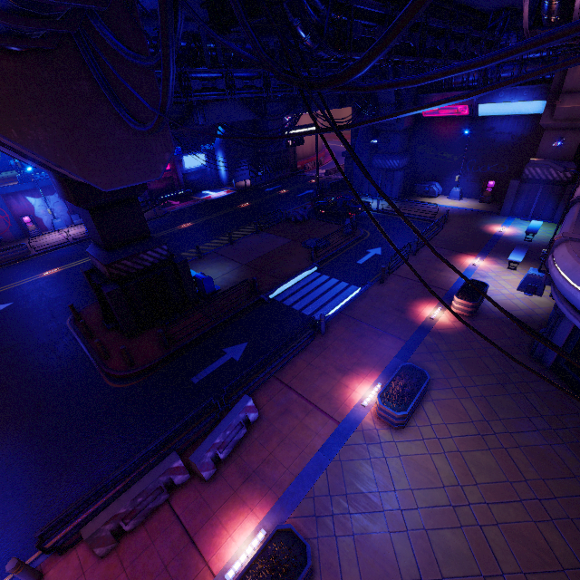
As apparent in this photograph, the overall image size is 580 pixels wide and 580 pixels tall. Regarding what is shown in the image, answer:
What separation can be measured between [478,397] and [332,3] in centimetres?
1246

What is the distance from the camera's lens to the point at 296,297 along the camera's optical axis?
53.8 ft

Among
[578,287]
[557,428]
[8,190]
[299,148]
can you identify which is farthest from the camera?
[299,148]

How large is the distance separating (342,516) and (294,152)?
45761 millimetres

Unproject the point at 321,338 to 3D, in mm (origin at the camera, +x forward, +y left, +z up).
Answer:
(13164, -1419, -2201)

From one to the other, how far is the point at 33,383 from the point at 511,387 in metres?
19.0

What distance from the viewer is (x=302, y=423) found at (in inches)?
384

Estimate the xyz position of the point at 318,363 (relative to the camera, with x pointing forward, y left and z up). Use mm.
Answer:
(11898, -1171, -3030)

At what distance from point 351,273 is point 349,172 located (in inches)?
809

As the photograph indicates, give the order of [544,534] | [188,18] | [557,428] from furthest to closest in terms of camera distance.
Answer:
[188,18], [557,428], [544,534]

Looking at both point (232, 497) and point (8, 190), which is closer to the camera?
point (232, 497)

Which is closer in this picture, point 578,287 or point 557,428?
point 578,287

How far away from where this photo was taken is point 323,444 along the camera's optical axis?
9.07 meters

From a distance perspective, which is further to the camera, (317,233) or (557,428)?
(317,233)

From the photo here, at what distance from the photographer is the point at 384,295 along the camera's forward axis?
51.1 feet

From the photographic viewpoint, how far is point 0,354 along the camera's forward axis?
46.7ft

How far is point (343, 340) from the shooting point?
12.9 meters

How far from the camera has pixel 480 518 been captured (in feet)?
23.7

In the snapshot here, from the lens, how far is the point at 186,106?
16.8 meters

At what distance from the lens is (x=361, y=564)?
6695 millimetres

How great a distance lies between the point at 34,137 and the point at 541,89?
30184 mm

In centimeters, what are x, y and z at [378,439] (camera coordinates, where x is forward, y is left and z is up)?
(910, -277, -468)

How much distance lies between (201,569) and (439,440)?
286 inches
